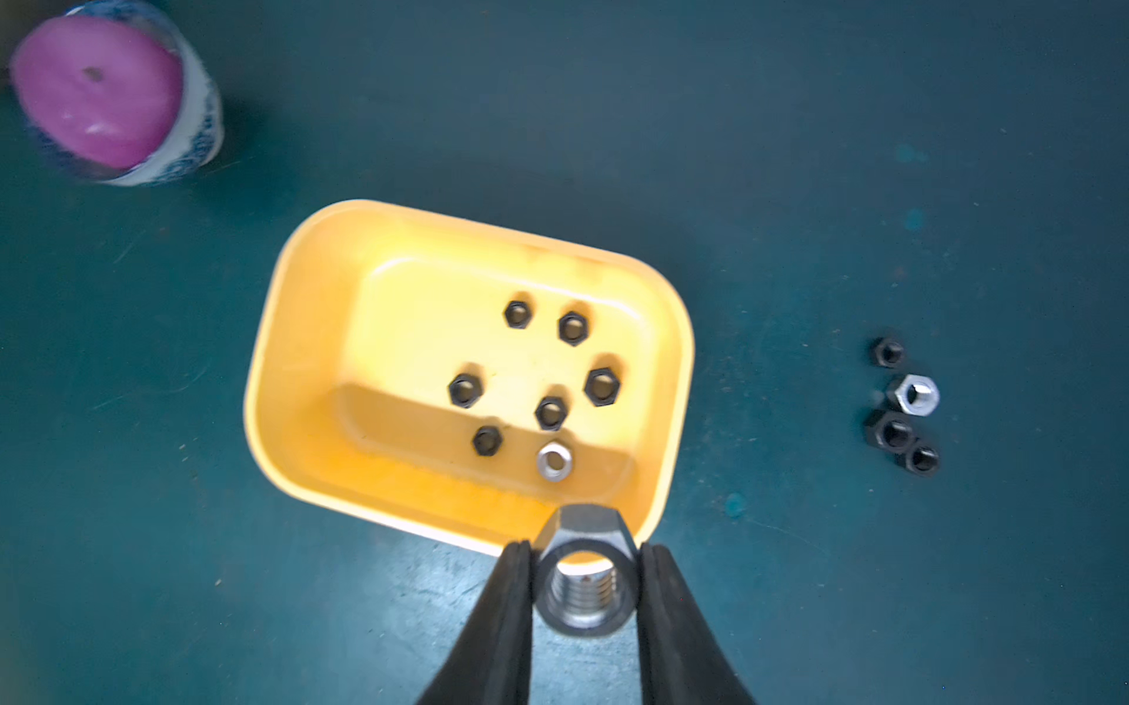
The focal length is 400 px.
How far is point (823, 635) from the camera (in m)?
0.261
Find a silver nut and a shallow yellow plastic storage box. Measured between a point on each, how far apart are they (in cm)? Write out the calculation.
Silver nut: pixel (911, 392), depth ≈ 26.2 cm
Shallow yellow plastic storage box: pixel (394, 285), depth ≈ 29.4 cm
Offset across the image ≈ 36.4 cm
Depth offset = 29.4 - 26.2 = 3.2 cm
Straight-line distance = sqrt(offset across the image^2 + depth offset^2) = sqrt(36.4^2 + 3.2^2) = 36.5 cm
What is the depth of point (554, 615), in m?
0.085
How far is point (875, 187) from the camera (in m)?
0.279
